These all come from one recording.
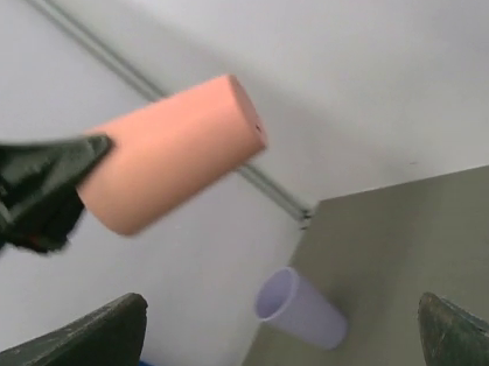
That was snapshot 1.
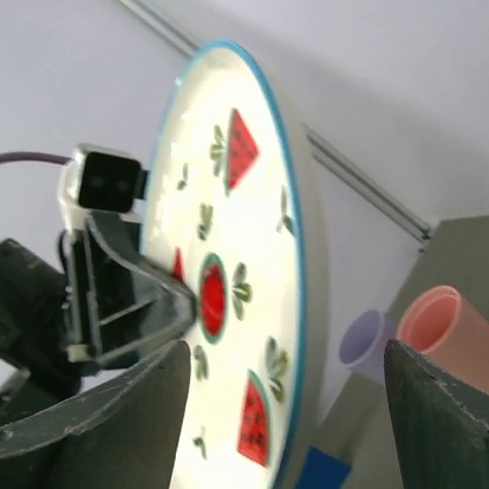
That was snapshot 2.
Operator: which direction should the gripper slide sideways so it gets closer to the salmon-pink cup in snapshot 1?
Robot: left
